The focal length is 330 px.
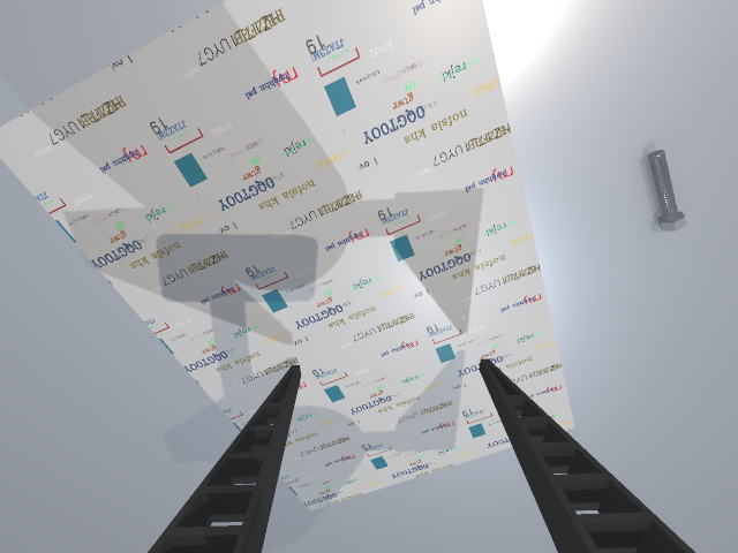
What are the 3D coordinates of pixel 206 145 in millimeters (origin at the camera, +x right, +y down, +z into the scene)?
(-71, -57, 143)

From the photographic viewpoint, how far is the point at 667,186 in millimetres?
153

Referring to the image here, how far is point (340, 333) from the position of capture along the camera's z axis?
7.42 inches

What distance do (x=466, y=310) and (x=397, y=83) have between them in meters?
0.120

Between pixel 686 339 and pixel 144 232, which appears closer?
pixel 144 232

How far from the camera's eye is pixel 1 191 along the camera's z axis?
0.484ft

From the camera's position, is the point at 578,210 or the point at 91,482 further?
the point at 91,482

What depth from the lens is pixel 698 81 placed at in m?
0.142

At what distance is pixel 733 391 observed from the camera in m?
0.224

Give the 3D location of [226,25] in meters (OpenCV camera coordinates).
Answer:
(-0.055, -0.097, 0.126)

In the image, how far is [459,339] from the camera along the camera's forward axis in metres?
0.194

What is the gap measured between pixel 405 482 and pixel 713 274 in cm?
23.9

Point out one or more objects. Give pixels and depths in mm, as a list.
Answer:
- bolt (665,192): 155 mm

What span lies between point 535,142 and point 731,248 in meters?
0.132

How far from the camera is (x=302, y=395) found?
8.15 inches

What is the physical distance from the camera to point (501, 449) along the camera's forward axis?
0.781 ft

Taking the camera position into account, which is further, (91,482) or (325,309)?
(91,482)
